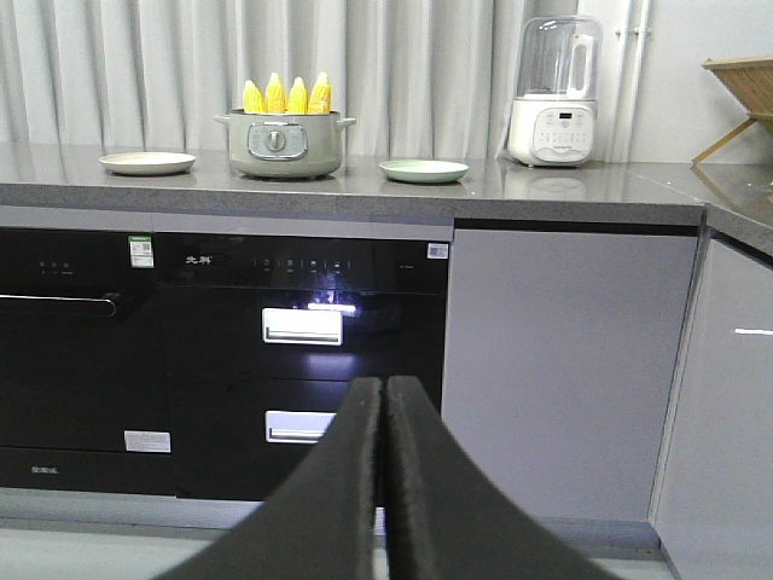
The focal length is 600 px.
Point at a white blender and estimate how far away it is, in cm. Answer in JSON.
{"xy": [553, 105], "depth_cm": 145.9}
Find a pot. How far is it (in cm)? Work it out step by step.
Position in the image: (269, 144)
Endpoints: (230, 142), (341, 145)
Size in the image = √((341 − 230)² + (145 − 142)²) = 111 px
Physical size ≈ 22.8 cm
Depth = focal length × physical size ÷ size in the image = 600 × 22.8 ÷ 111 = 123.2 cm
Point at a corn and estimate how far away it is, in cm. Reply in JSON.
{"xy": [320, 99], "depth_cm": 131.4}
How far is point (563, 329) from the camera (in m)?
1.23
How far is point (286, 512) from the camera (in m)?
0.07
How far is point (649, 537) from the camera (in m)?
1.33
